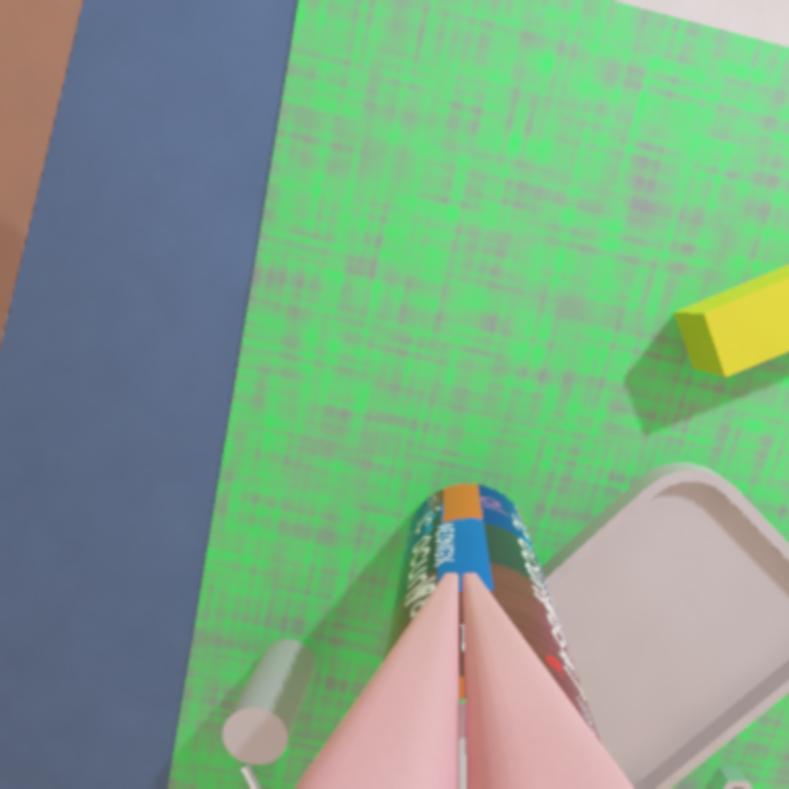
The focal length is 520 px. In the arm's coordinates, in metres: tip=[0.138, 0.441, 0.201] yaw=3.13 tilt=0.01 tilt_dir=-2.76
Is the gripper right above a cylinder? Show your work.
Cylinder: at (270, 703)
Spot straight below the gripper: (455, 439)
Error right in the image ≈ -0.075 m
Error up in the image ≈ -0.097 m
Image right, in the arm's axes = (cos(yaw), sin(yaw)) = (cos(3.13), sin(3.13)) = (-1.000, 0.012)
Image up, in the arm's axes = (-sin(yaw), cos(yaw)) = (-0.012, -1.000)
Move = error right * image right + error up * image up = -0.075 * (-1.000, 0.012) + (-0.097) * (-0.012, -1.000) = (0.076, 0.096) m
Goal = tip + move = (0.138, 0.441) + (0.076, 0.096) = (0.214, 0.537) m
Distance to move = sqrt(0.076^2 + 0.096^2) = 0.122 m
Lined up (within 0.02 m)? 0.122 >= 0.02, so no
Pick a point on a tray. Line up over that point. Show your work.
Tray: at (685, 619)
Spot straight below the gripper: (455, 439)
Error right in the image ≈ 0.104 m
Error up in the image ≈ -0.086 m
Image right, in the arm's axes = (cos(yaw), sin(yaw)) = (cos(3.13), sin(3.13)) = (-1.000, 0.012)
Image up, in the arm's axes = (-sin(yaw), cos(yaw)) = (-0.012, -1.000)
Move = error right * image right + error up * image up = 0.104 * (-1.000, 0.012) + (-0.086) * (-0.012, -1.000) = (-0.103, 0.087) m
Goal = tip + move = (0.138, 0.441) + (-0.103, 0.087) = (0.035, 0.528) m
Distance to move = sqrt((-0.103)^2 + 0.087^2) = 0.135 m
Lined up before moving (within 0.02 m)? 0.135 >= 0.02, so no
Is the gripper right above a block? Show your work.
Block: at (785, 309)
Spot straight below the gripper: (455, 439)
Error right in the image ≈ 0.122 m
Error up in the image ≈ 0.054 m
Image right, in the arm's axes = (cos(yaw), sin(yaw)) = (cos(3.13), sin(3.13)) = (-1.000, 0.012)
Image up, in the arm's axes = (-sin(yaw), cos(yaw)) = (-0.012, -1.000)
Move = error right * image right + error up * image up = 0.122 * (-1.000, 0.012) + 0.054 * (-0.012, -1.000) = (-0.123, -0.053) m
Goal = tip + move = (0.138, 0.441) + (-0.123, -0.053) = (0.015, 0.388) m
Distance to move = sqrt((-0.123)^2 + (-0.053)^2) = 0.134 m
Lined up (within 0.02 m)? 0.134 >= 0.02, so no
